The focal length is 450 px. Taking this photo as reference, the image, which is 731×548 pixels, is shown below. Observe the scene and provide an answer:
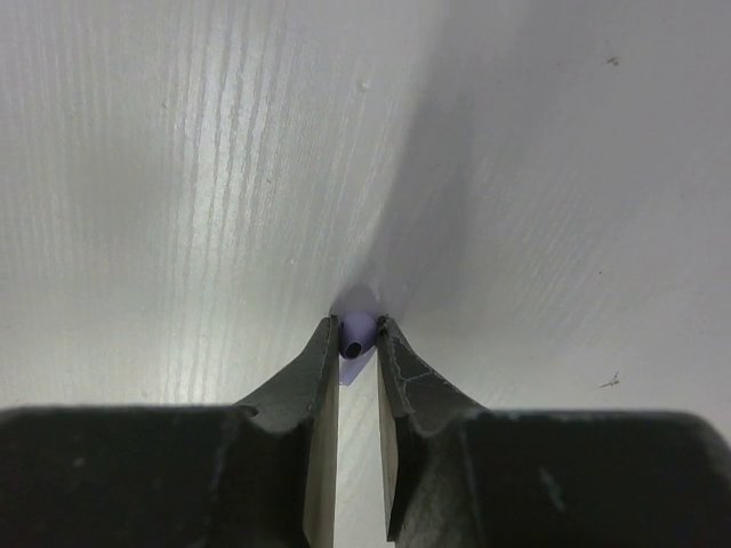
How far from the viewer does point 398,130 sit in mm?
118

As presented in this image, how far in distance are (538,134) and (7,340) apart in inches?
7.58

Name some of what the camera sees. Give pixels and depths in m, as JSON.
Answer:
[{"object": "tiny lilac earbud", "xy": [356, 340], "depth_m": 0.143}]

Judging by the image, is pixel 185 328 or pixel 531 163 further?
pixel 185 328

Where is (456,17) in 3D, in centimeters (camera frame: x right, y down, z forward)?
(2.1, -6.1, 10.4)

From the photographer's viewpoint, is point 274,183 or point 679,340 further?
point 679,340

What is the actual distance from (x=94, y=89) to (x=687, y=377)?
0.680 feet

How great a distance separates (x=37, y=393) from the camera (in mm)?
175

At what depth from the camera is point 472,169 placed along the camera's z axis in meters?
0.122

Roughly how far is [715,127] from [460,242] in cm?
7.1

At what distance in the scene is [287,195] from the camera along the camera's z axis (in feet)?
0.422

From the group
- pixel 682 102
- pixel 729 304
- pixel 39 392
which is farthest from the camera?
pixel 39 392

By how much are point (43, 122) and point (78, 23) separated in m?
0.030

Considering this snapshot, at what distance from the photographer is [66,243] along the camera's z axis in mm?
140

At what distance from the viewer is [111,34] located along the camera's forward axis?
110mm

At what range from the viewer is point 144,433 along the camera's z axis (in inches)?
1.30

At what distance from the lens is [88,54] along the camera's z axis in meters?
0.112

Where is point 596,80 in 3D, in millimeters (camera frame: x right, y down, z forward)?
(58, -49, 110)
